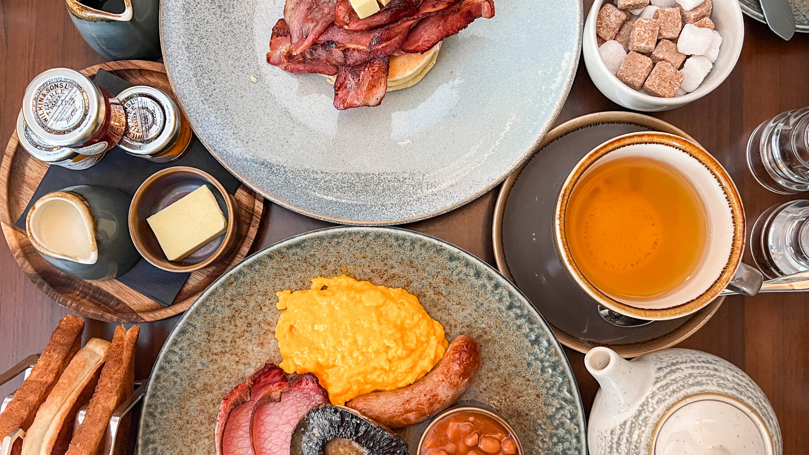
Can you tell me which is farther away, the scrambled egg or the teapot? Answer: the scrambled egg
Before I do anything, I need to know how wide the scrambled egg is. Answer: 0.079 m
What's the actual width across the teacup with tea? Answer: 0.106 m
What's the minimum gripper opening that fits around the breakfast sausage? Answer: 0.023 m
